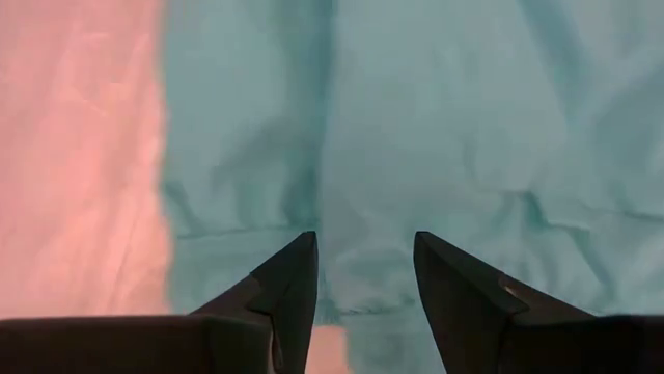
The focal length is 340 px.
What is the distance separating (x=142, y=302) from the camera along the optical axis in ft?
0.581

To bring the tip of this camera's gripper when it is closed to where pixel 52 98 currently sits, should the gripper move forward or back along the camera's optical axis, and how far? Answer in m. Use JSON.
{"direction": "forward", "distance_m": 0.049}

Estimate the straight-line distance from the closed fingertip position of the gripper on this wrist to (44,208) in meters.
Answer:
0.163

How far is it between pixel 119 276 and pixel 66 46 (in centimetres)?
11.5

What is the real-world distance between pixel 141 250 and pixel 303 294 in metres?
0.133

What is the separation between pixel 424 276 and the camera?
3.75 inches

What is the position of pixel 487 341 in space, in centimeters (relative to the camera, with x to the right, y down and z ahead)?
(2.9, 2.9, 6.4)

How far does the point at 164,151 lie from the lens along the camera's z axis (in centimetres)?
17.0

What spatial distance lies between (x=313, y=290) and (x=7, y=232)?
0.551 feet

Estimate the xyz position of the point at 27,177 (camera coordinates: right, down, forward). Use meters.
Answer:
(-0.149, -0.006, 0.161)

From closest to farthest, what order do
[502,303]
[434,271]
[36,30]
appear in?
[502,303] < [434,271] < [36,30]

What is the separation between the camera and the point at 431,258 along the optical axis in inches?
3.54

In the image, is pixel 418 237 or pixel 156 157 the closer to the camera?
pixel 418 237

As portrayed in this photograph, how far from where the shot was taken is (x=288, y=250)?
3.55 inches

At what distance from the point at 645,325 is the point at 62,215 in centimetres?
21.3

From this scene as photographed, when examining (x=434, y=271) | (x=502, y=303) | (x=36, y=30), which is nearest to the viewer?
(x=502, y=303)

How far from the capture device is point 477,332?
6.7 cm

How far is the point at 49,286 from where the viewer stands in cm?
16.8

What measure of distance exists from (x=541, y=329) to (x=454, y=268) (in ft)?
0.091

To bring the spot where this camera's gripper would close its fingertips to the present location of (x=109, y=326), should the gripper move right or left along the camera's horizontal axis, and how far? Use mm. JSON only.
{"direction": "left", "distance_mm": 34}

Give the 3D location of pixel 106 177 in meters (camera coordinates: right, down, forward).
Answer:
(-0.115, -0.007, 0.167)

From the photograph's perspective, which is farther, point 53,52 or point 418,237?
point 53,52

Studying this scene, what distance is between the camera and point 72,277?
0.170m

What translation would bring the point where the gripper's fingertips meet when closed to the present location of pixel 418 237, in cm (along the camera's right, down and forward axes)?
(1.5, -0.5, -0.7)

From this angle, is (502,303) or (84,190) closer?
(502,303)

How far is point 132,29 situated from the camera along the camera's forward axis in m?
0.162

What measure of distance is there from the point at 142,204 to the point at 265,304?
141mm
